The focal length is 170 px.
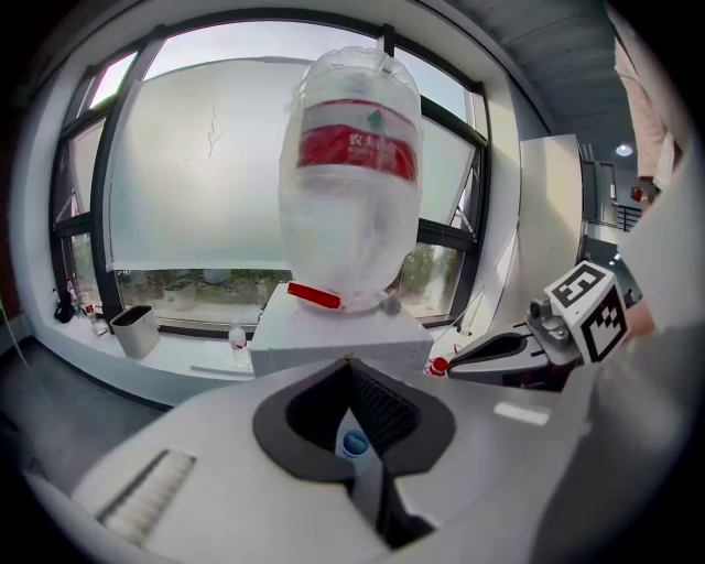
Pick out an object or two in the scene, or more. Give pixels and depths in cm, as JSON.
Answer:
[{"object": "jug", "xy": [350, 186], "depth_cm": 18.8}, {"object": "small bottle", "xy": [236, 342], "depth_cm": 58.6}]

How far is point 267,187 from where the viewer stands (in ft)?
2.317

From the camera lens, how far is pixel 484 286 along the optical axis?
3.451 ft

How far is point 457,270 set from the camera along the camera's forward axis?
125.9cm

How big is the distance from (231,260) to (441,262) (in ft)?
4.804

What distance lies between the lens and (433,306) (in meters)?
1.407

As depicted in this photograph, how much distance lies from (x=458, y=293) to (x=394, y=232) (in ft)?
4.359

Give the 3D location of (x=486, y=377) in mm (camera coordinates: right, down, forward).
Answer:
(130, 94, 118)

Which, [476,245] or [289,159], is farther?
[476,245]

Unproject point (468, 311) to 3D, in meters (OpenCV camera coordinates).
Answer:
(0.957, 0.260, 1.158)

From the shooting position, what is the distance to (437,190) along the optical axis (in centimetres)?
101.4

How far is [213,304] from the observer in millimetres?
867

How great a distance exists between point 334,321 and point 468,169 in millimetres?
1572

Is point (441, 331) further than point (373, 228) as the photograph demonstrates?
Yes

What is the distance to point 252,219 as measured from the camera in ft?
2.409

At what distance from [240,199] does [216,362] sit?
2.615 ft

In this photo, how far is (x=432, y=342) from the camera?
0.258 m
